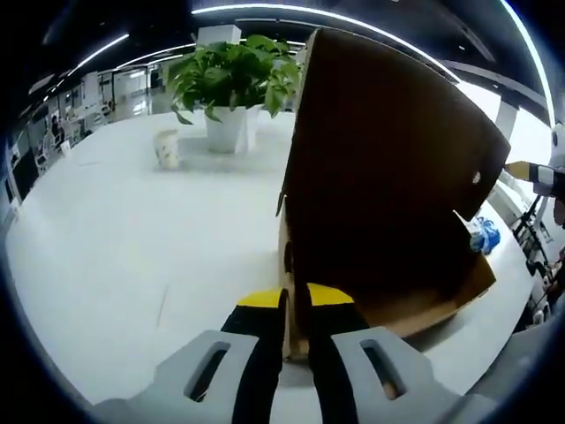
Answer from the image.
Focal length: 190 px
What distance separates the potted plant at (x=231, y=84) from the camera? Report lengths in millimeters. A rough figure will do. 324
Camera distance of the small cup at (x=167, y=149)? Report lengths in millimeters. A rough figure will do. 346
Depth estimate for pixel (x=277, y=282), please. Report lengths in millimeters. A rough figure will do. 215
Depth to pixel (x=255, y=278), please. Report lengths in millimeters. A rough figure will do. 215
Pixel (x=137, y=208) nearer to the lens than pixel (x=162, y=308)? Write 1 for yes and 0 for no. 0
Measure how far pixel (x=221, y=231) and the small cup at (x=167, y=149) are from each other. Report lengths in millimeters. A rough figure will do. 257
